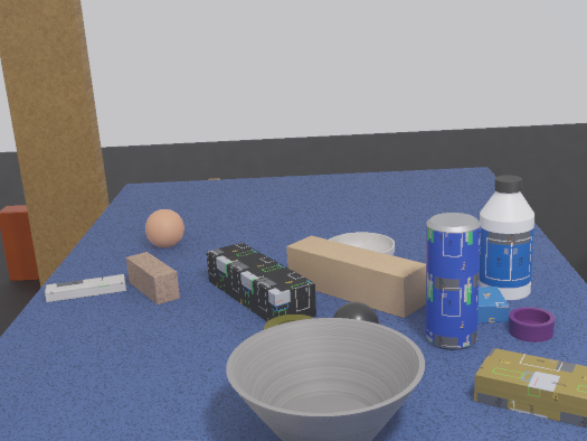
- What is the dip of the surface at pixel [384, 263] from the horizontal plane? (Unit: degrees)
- 0°
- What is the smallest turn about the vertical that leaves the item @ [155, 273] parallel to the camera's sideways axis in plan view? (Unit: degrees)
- 56°
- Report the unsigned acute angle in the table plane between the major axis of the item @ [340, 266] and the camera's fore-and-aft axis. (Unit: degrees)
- 47°
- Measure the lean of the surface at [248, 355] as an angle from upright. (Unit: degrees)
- 30°
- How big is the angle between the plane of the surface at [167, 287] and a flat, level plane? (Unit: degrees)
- 90°
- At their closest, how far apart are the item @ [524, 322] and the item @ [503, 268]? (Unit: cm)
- 5.8cm
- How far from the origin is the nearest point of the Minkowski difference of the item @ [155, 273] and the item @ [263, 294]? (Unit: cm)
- 5.2cm
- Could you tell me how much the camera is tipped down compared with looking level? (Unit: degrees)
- 19°
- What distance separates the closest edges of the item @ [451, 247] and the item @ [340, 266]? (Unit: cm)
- 4.3cm
